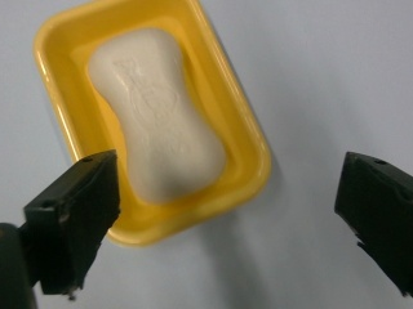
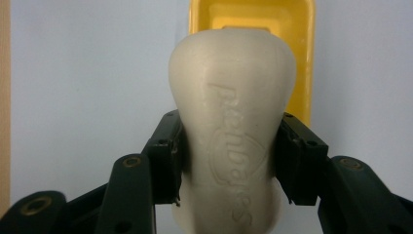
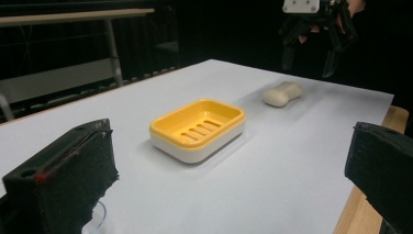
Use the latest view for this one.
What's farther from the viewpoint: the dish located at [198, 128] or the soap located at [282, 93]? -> The soap.
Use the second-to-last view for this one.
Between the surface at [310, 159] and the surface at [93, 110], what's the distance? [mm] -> Approx. 182 millimeters.
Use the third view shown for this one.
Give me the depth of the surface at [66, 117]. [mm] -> Approx. 439 millimeters.
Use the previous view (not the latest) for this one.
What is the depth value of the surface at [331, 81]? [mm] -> Approx. 194 millimeters.
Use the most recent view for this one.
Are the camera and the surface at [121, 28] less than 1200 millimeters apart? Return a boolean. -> False
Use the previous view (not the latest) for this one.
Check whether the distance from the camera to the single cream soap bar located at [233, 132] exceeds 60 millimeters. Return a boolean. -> True
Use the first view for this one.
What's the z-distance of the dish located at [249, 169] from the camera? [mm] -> Approx. 145 millimeters.
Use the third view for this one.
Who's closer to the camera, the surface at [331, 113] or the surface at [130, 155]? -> The surface at [130, 155].
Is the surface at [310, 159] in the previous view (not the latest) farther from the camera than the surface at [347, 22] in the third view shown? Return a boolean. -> False
